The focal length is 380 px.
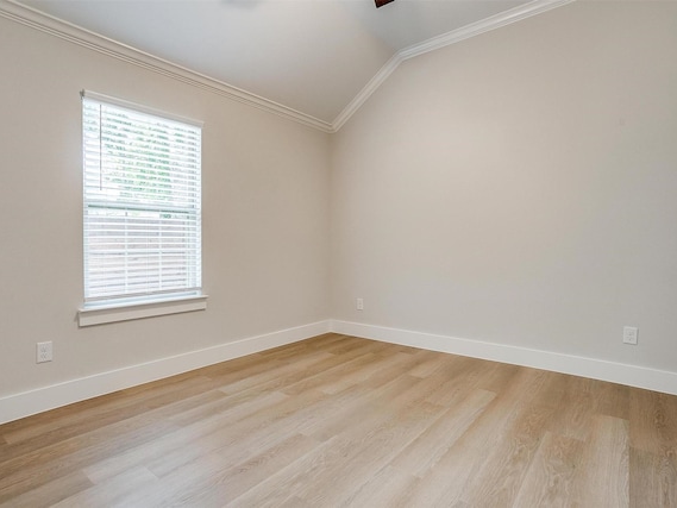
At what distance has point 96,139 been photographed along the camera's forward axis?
2491 millimetres

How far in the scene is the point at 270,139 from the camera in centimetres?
370

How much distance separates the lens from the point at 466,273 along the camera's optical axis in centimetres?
352

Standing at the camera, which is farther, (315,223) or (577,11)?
(315,223)

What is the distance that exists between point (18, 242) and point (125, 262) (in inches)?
24.2

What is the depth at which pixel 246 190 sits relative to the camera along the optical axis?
348 cm

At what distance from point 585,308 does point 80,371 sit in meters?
3.64

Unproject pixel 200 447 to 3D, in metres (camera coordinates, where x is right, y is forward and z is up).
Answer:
(-0.70, 1.90, -0.98)

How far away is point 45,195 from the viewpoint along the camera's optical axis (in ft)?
7.52

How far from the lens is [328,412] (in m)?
2.31

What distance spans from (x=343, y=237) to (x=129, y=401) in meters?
2.65

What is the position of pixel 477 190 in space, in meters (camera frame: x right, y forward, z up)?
(1.25, 3.43, 0.57)

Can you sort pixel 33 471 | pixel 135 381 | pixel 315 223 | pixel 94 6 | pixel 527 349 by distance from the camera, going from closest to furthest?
1. pixel 33 471
2. pixel 94 6
3. pixel 135 381
4. pixel 527 349
5. pixel 315 223

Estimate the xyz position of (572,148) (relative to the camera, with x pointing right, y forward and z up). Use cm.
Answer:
(183, 297, 83)

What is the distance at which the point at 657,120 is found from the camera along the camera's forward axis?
2667mm

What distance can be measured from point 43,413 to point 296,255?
2416 millimetres

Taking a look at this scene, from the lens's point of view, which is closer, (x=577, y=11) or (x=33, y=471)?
(x=33, y=471)

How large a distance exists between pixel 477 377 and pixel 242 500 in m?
2.04

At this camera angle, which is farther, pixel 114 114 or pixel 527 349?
pixel 527 349

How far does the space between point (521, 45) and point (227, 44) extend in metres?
2.40

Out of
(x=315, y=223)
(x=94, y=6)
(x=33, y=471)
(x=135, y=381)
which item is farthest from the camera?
(x=315, y=223)

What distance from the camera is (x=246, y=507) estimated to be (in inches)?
57.9

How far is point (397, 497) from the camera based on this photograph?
60.5 inches
